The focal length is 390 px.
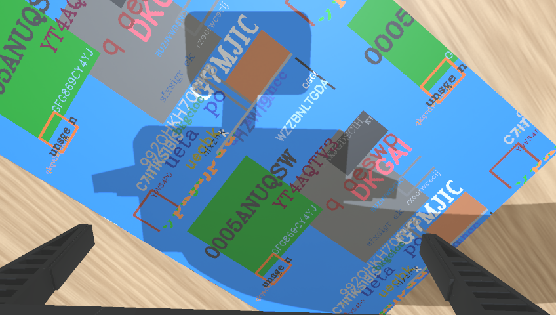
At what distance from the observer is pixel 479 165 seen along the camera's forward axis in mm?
187

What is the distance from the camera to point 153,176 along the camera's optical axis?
0.616ft

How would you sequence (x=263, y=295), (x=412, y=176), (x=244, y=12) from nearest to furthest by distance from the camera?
(x=244, y=12), (x=412, y=176), (x=263, y=295)

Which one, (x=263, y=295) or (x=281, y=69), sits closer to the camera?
(x=281, y=69)

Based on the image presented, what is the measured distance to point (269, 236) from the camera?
0.199 meters

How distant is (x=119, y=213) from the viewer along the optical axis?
0.194 m

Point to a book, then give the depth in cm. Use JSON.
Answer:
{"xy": [263, 138], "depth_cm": 18.1}

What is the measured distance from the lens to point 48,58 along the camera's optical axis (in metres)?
0.168

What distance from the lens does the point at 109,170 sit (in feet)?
0.612

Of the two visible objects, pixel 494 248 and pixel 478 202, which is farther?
pixel 494 248

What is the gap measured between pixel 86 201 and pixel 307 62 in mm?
127

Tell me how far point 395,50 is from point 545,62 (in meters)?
0.078

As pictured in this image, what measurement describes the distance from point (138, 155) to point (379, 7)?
0.126m

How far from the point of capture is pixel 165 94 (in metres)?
0.174

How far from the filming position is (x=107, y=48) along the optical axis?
0.548 feet

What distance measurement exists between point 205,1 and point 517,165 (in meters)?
0.162

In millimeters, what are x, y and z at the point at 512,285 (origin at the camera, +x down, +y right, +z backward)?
(75, 138, -229)

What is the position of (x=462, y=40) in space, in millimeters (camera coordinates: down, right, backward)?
(-54, 86, -181)
